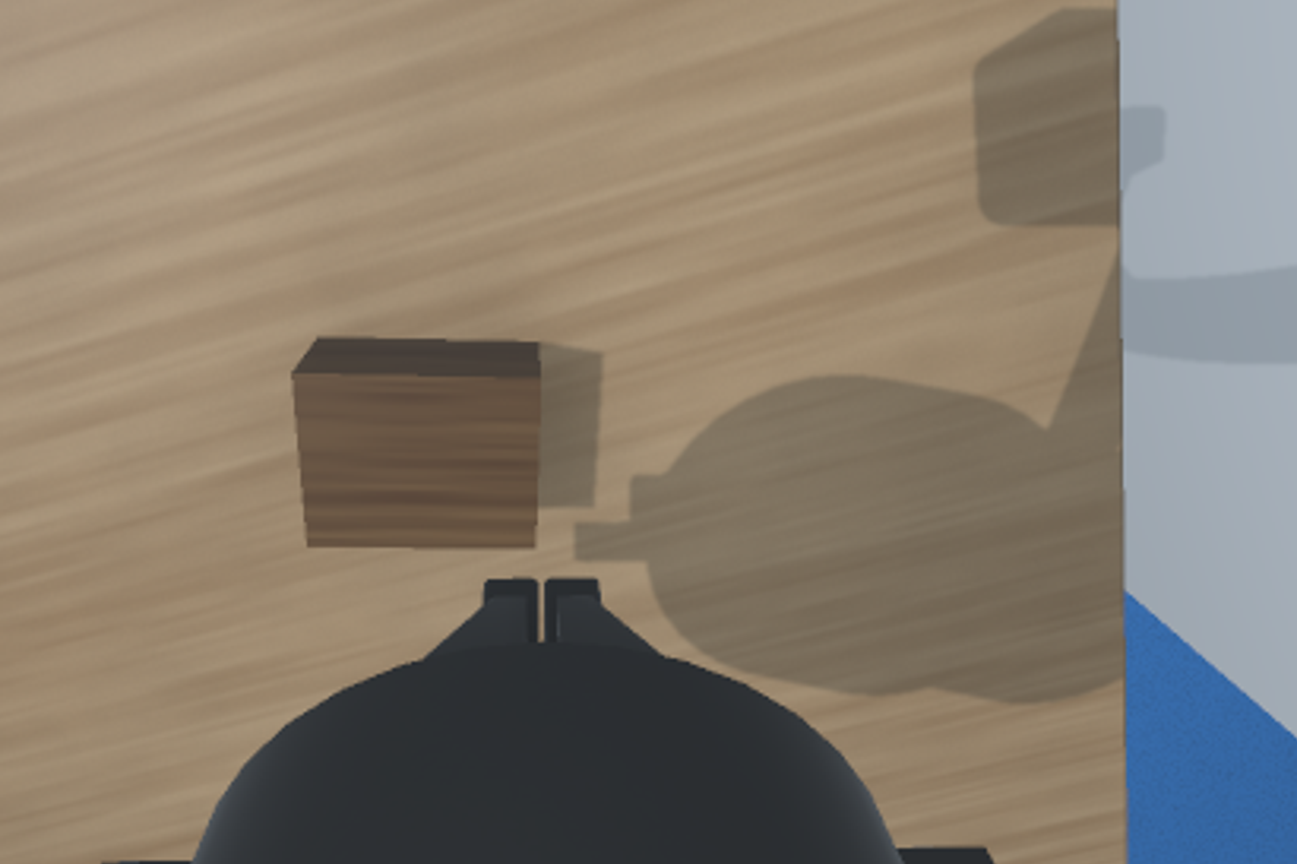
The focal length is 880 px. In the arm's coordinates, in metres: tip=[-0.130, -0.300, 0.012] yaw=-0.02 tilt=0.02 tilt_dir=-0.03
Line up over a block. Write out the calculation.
Block: pixel (419, 441)
Going straight down, the gripper lands at: (535, 485)
Offset right in the image ≈ -0.022 m
Offset up in the image ≈ 0.022 m
Image right, in the arm's axes = (cos(yaw), sin(yaw)) = (cos(-0.02), sin(-0.02)) = (1.000, -0.020)
Image up, in the arm's axes = (-sin(yaw), cos(yaw)) = (0.020, 1.000)
Move = offset right × image right + offset up × image up = -0.022 × (1.000, -0.020) + 0.022 × (0.020, 1.000) = (-0.022, 0.022) m
Target = tip + move = (-0.130, -0.300) + (-0.022, 0.022) = (-0.152, -0.278) m
Length of the move = √((-0.022)² + 0.022²) = 0.031 m
Lined up to begin with (within 0.02 m)? 0.031 ≥ 0.02, so no
